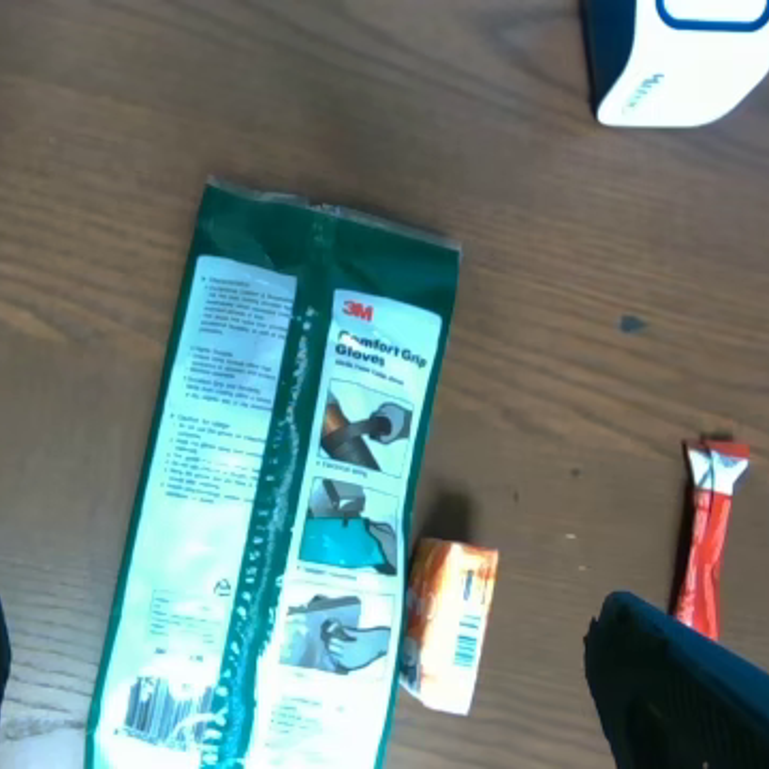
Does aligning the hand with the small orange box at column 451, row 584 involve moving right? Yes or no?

yes

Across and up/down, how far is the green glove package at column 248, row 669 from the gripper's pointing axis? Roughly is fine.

left by 2cm, down by 18cm

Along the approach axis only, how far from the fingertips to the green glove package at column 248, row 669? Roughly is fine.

15cm

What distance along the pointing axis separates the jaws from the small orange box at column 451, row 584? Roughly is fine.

18cm

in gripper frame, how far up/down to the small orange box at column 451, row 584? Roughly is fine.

down by 15cm

